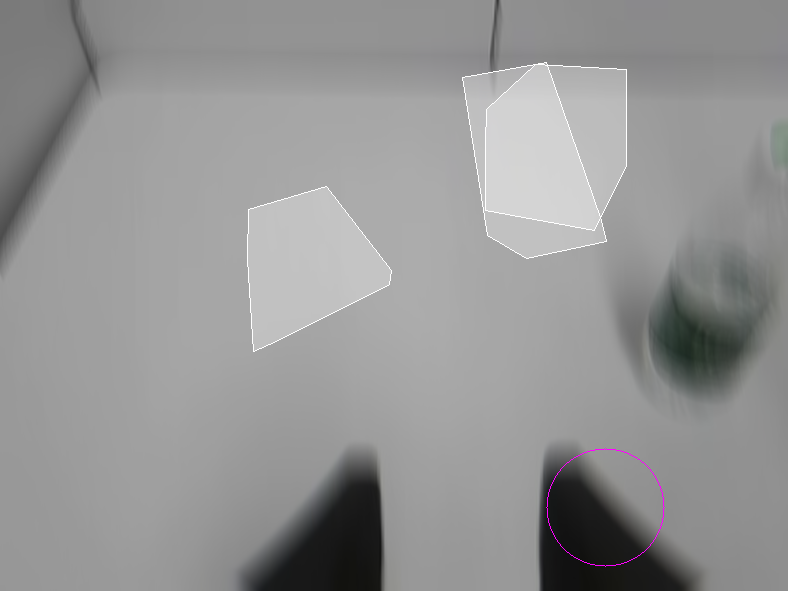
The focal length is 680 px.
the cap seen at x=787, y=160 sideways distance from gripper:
16.3 centimeters to the right.
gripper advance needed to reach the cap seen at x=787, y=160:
24.6 centimeters.
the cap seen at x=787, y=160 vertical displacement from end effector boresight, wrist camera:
2.3 centimeters up.
